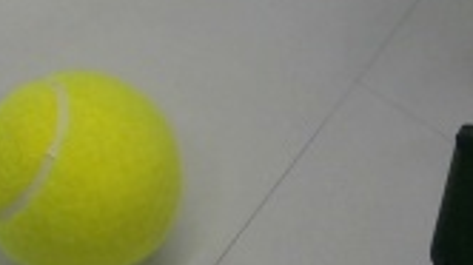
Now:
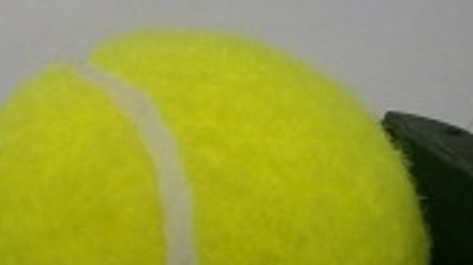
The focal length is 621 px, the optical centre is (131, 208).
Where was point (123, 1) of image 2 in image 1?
[43, 21]
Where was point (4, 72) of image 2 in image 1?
out of view
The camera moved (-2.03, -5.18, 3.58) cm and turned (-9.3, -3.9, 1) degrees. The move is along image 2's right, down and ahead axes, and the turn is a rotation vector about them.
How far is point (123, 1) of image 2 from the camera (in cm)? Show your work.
Same point in image 1: (43, 21)
Lens distortion: small
Without the rotation = (43, 21) rotated by (9.3, 3.9, -1) degrees = (77, -92)
Parallax in y = -92 - 1 = -93 px
Pixels from centre = -92 - 208 = -300 px
Depth = (focal length × move down - pixels from centre × move ahead) / parallax = (621 × (-5.18) - (-300) × 3.58) / (-93) = (-3216.78 - (-1074)) / (-93) = -2142.78 / (-93) = 23.0 cm
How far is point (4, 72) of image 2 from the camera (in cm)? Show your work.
Same point in image 1: out of view, so can't triangulate
Estimated depth ≈ 21.6 cm
